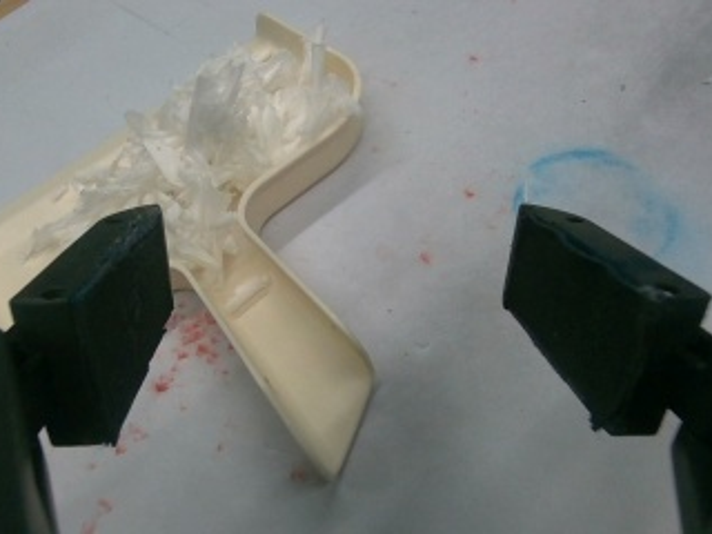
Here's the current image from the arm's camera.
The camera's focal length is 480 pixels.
### What distance is the spot at pixel 606,96 from the camera at? Answer in a sentence.
From where the picture was taken, the spot at pixel 606,96 is about 18 cm away.

### Is the spot at pixel 421,452 further back in the scene than the spot at pixel 666,321? Write 1 for yes and 0 for no.
1

### Looking at this photo, is the spot at pixel 588,65 farther from the camera than the spot at pixel 452,350? Write 1 for yes and 0 for no.
1

